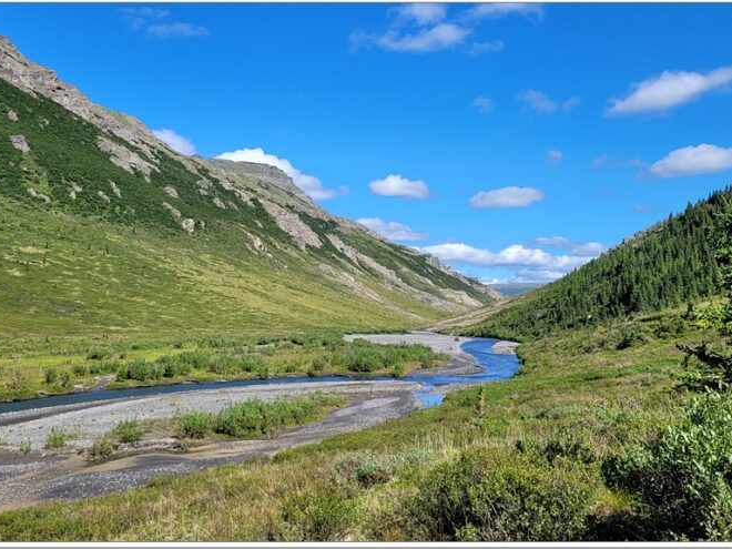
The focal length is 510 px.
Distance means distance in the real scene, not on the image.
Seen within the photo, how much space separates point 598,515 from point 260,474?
12.8 m

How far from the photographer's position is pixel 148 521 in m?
12.8

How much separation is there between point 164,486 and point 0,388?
1301 inches

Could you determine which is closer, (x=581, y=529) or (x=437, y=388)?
(x=581, y=529)

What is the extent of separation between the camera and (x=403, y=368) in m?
69.3

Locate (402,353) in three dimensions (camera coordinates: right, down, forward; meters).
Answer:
(5.33, 12.05, 78.24)

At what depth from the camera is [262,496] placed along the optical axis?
14155mm

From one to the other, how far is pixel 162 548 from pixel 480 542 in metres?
4.80

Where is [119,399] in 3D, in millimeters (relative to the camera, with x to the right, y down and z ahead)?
(-22033, 11190, 43947)

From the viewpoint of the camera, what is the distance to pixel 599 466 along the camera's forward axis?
1119 cm

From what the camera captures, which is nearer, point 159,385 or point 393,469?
point 393,469

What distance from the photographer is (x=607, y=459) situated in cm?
1129

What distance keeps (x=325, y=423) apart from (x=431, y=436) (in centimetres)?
1598

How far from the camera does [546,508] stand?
813 centimetres

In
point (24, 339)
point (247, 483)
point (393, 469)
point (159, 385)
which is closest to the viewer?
point (393, 469)

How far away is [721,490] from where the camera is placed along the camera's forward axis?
6.80 metres

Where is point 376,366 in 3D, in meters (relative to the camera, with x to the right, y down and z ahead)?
(1.29, 12.58, 69.63)

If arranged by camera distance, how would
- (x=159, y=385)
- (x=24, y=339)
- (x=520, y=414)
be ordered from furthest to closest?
(x=24, y=339)
(x=159, y=385)
(x=520, y=414)

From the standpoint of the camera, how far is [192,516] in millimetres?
13048

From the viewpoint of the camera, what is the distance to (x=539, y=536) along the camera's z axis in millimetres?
7853

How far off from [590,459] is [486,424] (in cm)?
1235

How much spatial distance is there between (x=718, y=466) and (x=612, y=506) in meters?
2.90

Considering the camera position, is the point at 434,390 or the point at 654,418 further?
the point at 434,390
